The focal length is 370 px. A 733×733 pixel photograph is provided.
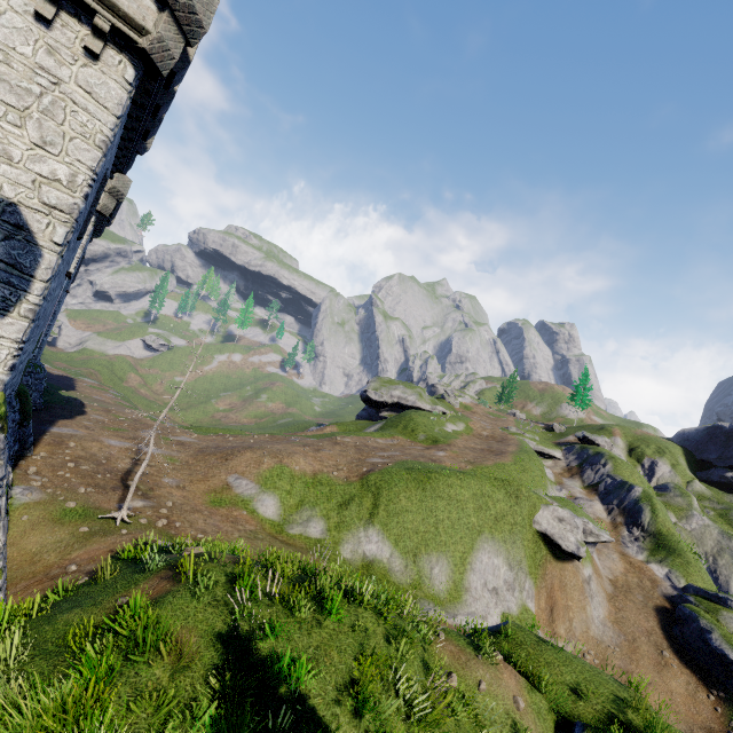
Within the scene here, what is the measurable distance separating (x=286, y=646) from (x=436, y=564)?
15794 mm

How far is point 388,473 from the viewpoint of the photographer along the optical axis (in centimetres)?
2503

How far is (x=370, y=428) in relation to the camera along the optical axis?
4444 centimetres

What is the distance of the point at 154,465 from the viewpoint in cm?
2158

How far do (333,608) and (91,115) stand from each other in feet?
47.4

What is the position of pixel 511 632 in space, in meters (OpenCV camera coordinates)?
(5.23, 9.62, 13.24)

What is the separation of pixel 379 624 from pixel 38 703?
6.90 m

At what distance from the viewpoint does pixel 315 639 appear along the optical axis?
834 cm

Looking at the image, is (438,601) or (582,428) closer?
(438,601)

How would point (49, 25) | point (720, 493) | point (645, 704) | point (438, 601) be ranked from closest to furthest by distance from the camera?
point (49, 25) → point (645, 704) → point (438, 601) → point (720, 493)

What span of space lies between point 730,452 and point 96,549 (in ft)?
215

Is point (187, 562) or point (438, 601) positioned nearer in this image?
point (187, 562)

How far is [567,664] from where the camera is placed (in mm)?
12305

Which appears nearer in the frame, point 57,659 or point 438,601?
point 57,659

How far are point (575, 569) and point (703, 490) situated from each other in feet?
114

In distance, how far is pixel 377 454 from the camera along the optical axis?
2991 cm

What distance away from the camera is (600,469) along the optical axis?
40.7 metres

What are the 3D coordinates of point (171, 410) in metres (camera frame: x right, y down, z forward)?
(-39.39, 8.90, 73.94)

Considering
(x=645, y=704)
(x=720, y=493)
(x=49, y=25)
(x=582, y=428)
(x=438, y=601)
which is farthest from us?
(x=582, y=428)

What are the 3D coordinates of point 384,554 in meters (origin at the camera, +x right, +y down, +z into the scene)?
(1.01, 10.67, 20.75)

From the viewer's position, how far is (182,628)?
7.77 meters

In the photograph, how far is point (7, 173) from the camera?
8.89 meters

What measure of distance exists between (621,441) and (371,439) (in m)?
40.3
